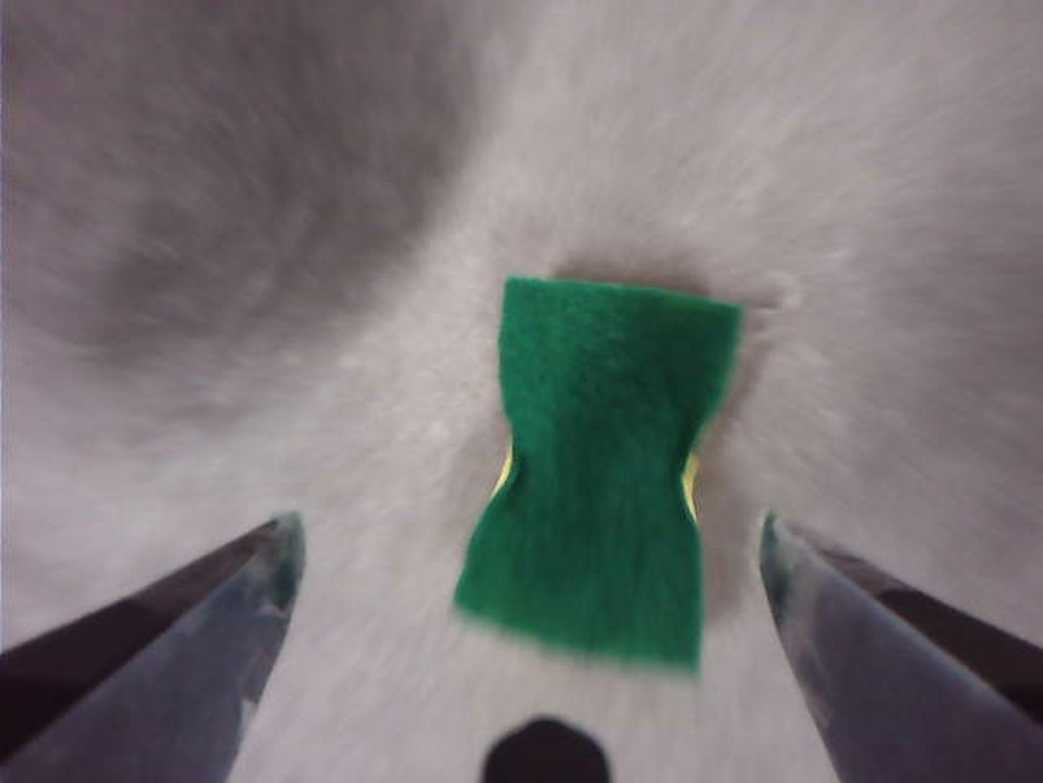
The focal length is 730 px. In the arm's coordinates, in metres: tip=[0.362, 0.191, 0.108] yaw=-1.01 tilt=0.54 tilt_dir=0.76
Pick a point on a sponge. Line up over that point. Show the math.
Sponge: pixel (584, 561)
Where the gripper would land: (560, 523)
Gap right in the picture ≈ 0.007 m
Gap up in the picture ≈ -0.010 m
Picture right, in the arm's axes = (cos(yaw), sin(yaw)) = (cos(-1.01), sin(-1.01)) = (0.532, -0.847)
Picture up, in the arm's axes = (-sin(yaw), cos(yaw)) = (0.847, 0.532)
Move = gap right × picture right + gap up × picture up = 0.007 × (0.532, -0.847) + (-0.010) × (0.847, 0.532) = (-0.005, -0.011) m
New position = tip + move = (0.362, 0.191) + (-0.005, -0.011) = (0.357, 0.180) m
Distance to move = √((-0.005)² + (-0.011)²) = 0.012 m
Lined up to begin with (within 0.02 m)? 0.012 < 0.02, so yes
